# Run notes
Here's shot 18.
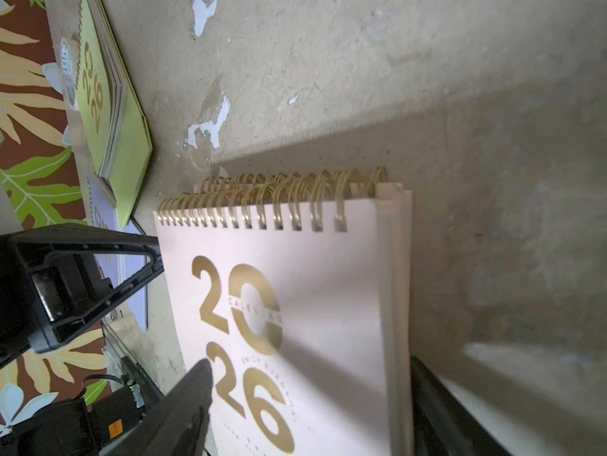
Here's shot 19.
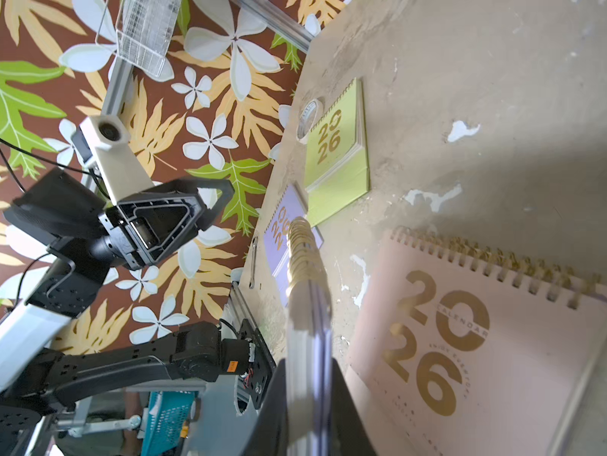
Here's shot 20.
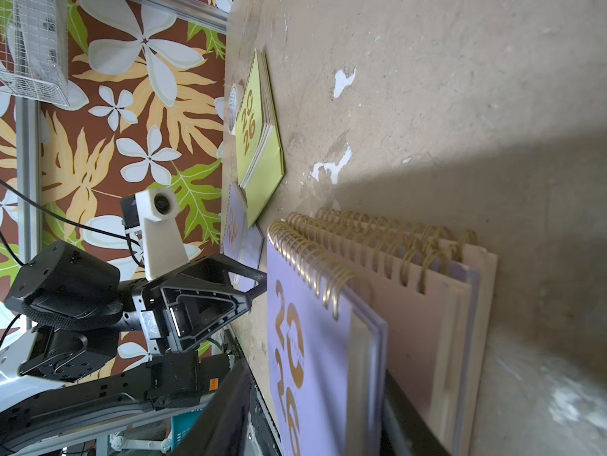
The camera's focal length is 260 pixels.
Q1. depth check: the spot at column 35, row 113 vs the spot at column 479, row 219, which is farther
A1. the spot at column 35, row 113

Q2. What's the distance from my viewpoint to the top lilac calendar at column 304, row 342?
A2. 116 mm

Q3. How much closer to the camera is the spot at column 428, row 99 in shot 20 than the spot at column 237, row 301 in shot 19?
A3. 599 mm

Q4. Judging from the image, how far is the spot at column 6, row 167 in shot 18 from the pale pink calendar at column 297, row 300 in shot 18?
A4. 744 mm

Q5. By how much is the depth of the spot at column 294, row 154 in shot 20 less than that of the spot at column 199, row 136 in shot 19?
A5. 417 mm

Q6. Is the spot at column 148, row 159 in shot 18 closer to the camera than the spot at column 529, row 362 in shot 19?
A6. no

